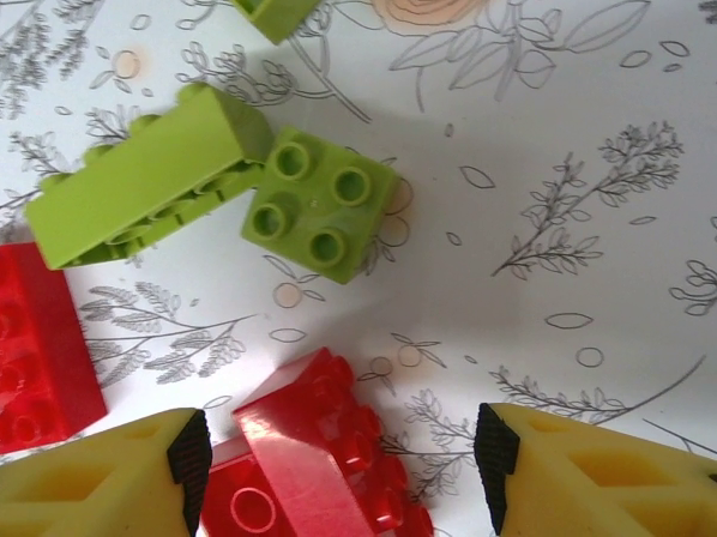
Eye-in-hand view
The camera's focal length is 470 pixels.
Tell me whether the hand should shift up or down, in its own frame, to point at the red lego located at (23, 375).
down
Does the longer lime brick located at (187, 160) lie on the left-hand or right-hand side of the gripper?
left
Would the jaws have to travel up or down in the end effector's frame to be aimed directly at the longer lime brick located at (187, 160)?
up
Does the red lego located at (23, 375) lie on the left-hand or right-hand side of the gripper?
left
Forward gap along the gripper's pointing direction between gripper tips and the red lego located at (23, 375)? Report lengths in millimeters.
42 mm
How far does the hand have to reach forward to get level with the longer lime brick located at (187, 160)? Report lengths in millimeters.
41 mm
